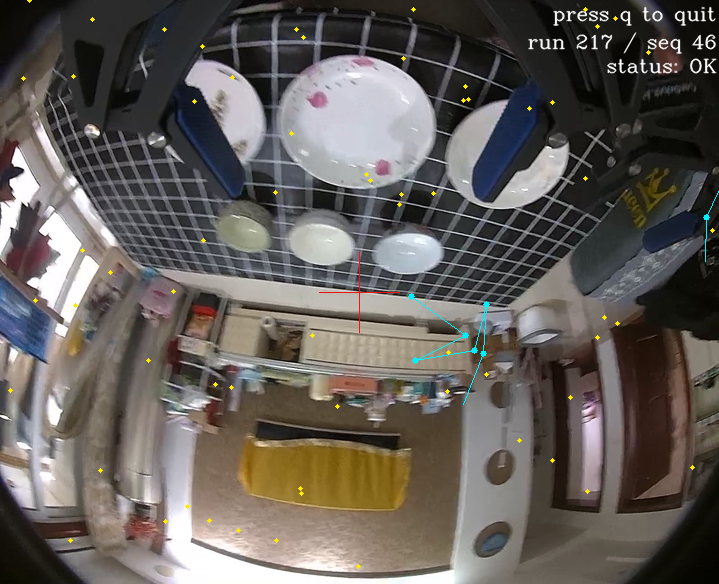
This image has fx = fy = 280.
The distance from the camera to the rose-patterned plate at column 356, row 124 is 0.31 m.
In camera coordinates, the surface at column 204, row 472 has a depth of 1.45 m.
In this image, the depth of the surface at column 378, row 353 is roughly 1.75 m.
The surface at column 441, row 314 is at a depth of 1.78 m.
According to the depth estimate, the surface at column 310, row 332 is 1.80 m from the camera.
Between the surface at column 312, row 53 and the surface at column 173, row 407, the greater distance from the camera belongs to the surface at column 173, row 407.
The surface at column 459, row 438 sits 1.80 m from the camera.
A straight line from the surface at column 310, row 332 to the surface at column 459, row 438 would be 1.43 m long.
